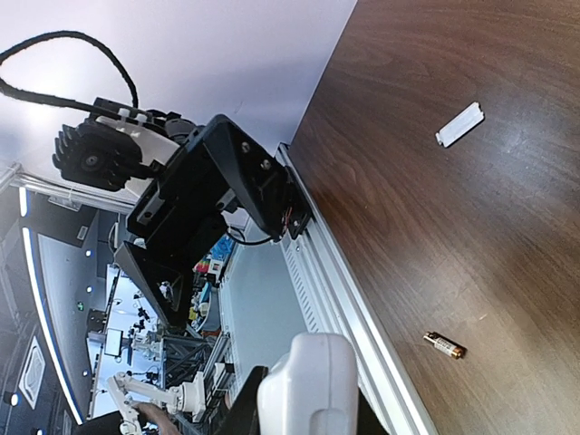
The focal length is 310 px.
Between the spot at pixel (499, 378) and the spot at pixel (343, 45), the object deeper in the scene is the spot at pixel (343, 45).
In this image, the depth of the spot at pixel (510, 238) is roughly 212 millimeters.
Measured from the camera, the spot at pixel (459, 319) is 240 millimeters away.
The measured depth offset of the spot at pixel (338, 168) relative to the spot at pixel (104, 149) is 341 millimeters.
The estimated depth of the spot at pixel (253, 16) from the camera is 584 millimeters.
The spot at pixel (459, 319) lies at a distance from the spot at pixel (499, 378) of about 69 millimeters.
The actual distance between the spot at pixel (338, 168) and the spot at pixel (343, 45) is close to 295 millimeters.
